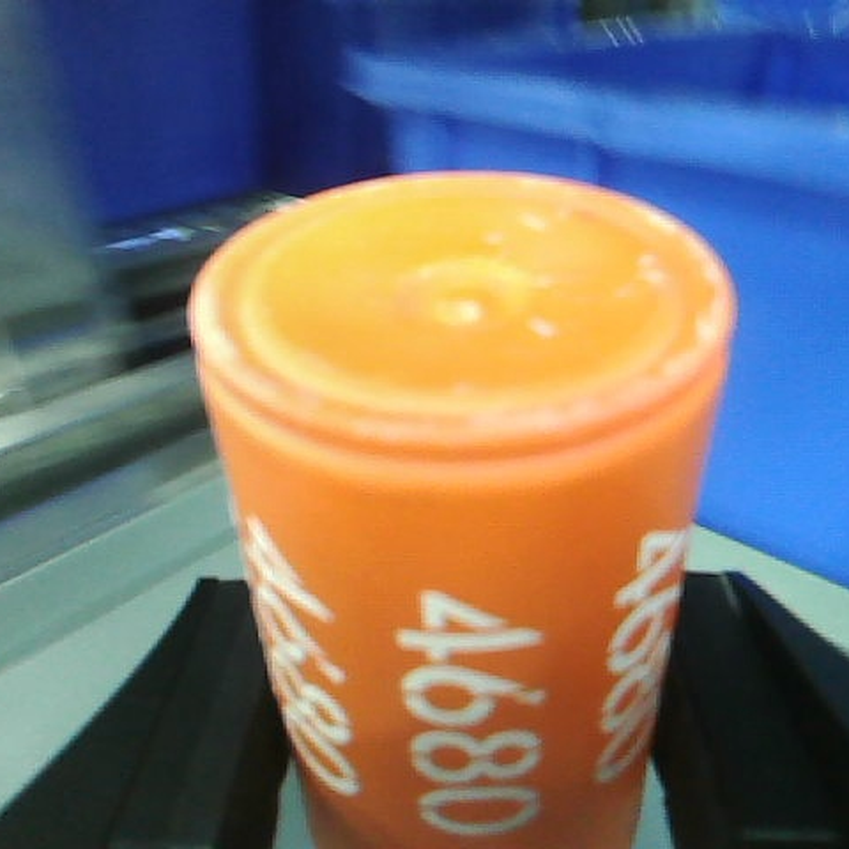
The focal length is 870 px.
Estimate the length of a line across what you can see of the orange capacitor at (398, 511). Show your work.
Real size ≈ 3.9 cm
Opposite edges: (236, 511), (692, 511)
Size in pixels = 692 - 236 = 456 px
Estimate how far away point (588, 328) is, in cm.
7.1
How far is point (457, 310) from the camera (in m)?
0.074
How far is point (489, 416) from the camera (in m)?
0.062
